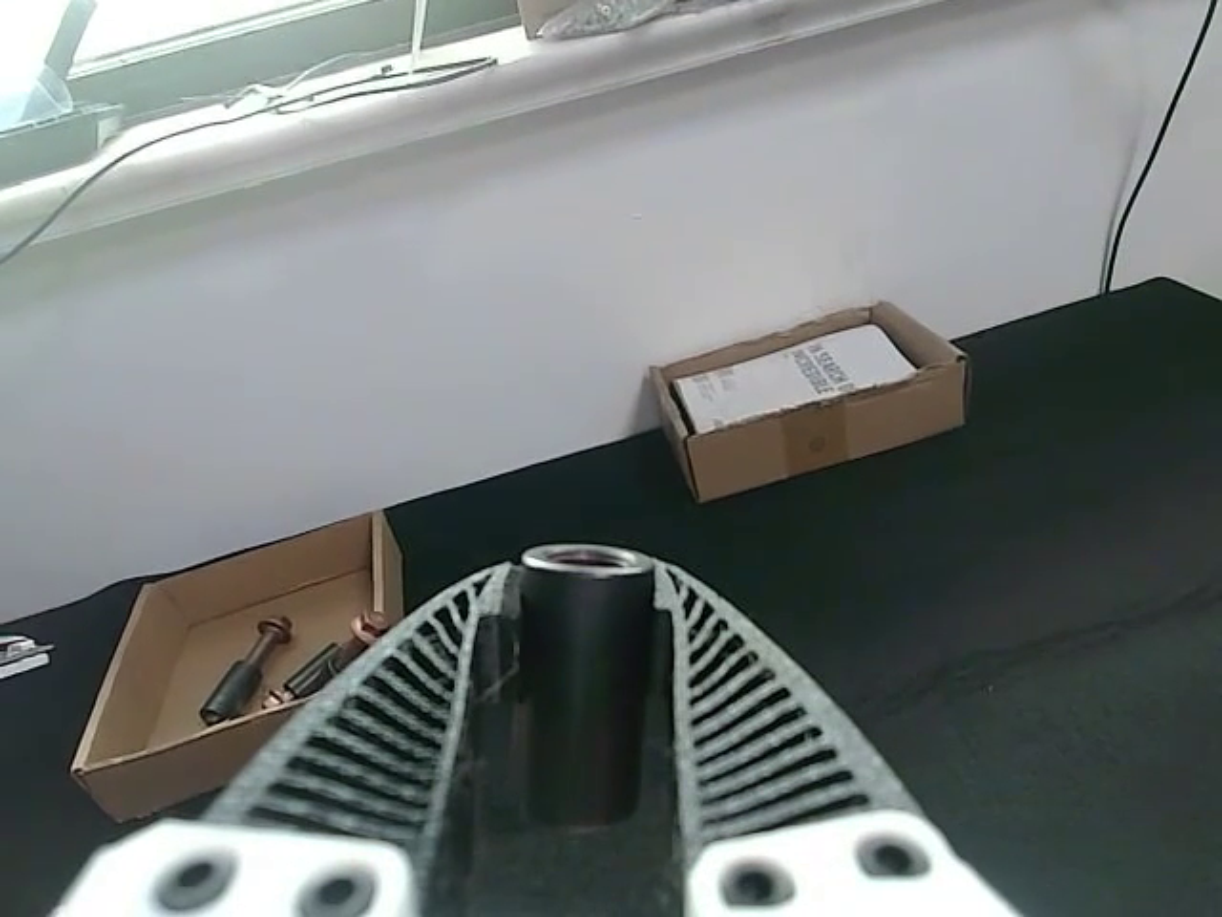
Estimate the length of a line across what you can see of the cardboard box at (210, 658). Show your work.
Real span: about 20.0 cm
Edges: (80, 783), (360, 516)
Apparent span = sqrt((360 - 80)^2 + (783 - 516)^2) = 387 px
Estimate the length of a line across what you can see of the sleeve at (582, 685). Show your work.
Real span: about 1.8 cm
Edges: (522, 686), (650, 684)
Apparent span = sqrt((650 - 522)^2 + (686 - 684)^2) = 128 px
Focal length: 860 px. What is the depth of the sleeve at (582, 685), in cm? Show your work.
Distance = focal length * real span / apparent span = 860 * 1.8 / 128 = 12.1 cm
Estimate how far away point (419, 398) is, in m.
0.588
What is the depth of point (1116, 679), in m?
0.376
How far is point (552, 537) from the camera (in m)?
0.546
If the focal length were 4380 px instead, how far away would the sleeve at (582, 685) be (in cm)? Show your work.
Distance = focal length * real span / apparent span = 4380 * 1.8 / 128 = 61.6 cm
